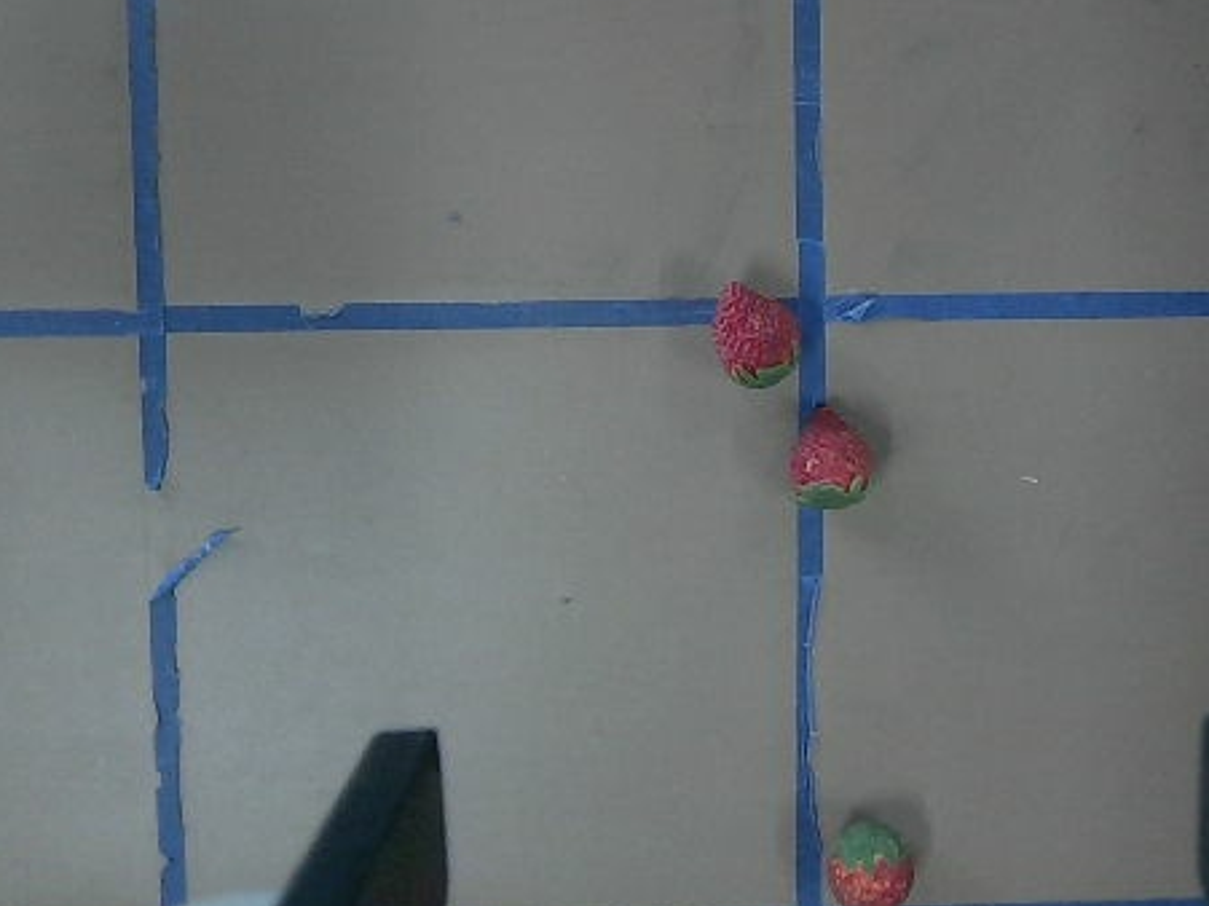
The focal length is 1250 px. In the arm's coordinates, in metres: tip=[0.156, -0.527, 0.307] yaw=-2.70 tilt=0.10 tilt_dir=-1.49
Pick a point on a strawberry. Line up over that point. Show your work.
Strawberry: at (754, 333)
Where the gripper would land: (732, 454)
Gap right in the image ≈ 0.008 m
Gap up in the image ≈ 0.045 m
Image right, in the arm's axes = (cos(yaw), sin(yaw)) = (cos(-2.70), sin(-2.70)) = (-0.904, -0.427)
Image up, in the arm's axes = (-sin(yaw), cos(yaw)) = (0.427, -0.904)
Move = gap right × image right + gap up × image up = 0.008 × (-0.904, -0.427) + 0.045 × (0.427, -0.904) = (0.012, -0.044) m
Target = tip + move = (0.156, -0.527) + (0.012, -0.044) = (0.168, -0.571) m
Distance to move = √(0.012² + (-0.044)²) = 0.046 m
Lined up before moving (within 0.02 m)? 0.046 ≥ 0.02, so no
